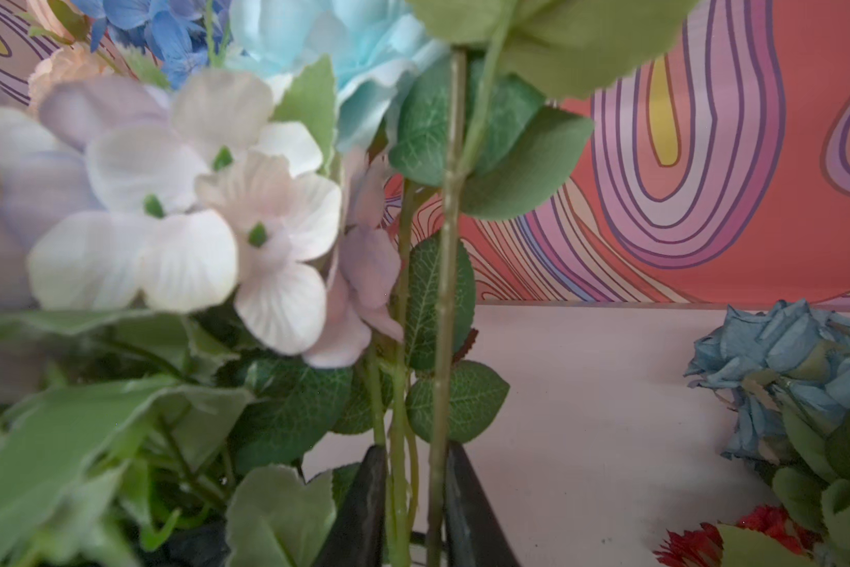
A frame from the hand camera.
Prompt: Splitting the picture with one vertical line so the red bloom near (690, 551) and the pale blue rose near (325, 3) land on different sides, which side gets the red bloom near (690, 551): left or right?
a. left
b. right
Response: b

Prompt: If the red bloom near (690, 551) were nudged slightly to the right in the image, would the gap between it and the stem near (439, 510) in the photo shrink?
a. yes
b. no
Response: b

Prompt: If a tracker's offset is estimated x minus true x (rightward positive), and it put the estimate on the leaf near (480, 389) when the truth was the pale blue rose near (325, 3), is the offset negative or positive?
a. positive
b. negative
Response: a

